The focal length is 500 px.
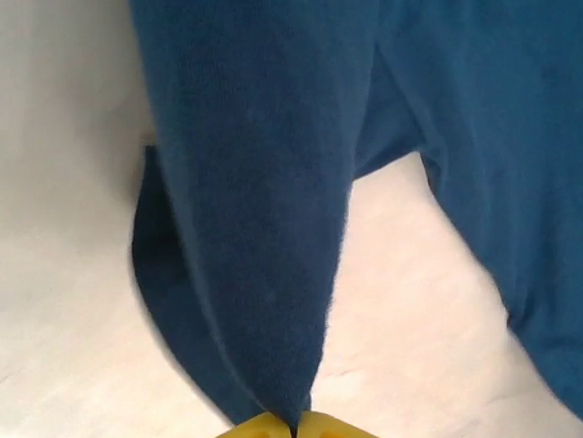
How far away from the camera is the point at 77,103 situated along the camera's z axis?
0.156 metres

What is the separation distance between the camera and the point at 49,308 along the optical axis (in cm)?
16.4

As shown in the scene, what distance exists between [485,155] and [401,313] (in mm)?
97

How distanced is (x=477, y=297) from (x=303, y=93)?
0.206 m

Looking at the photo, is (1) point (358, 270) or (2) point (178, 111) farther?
(1) point (358, 270)

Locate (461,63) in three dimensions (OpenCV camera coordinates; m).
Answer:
(0.081, -0.074, 0.241)

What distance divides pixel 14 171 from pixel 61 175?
0.013m

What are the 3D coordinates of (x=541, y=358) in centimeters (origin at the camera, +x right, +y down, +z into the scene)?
(18.7, 10.4, 36.6)

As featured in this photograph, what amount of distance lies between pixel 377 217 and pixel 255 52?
0.347 ft

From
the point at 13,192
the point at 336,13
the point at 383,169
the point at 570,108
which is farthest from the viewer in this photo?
the point at 570,108

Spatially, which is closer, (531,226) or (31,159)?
(31,159)

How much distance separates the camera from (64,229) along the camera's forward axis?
16.2cm

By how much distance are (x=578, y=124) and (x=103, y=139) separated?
26.8cm

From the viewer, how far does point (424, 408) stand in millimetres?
317

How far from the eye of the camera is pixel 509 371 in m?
0.377

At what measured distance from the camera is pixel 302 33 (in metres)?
0.184

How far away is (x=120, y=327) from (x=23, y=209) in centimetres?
5.4

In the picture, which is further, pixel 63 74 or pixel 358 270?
pixel 358 270

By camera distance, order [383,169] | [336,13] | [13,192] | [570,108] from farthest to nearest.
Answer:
[570,108], [383,169], [336,13], [13,192]

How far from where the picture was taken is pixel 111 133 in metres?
0.164

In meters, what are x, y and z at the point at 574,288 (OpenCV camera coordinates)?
(0.191, 0.047, 0.332)

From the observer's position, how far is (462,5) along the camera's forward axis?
0.770 feet

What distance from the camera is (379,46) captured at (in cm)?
21.6
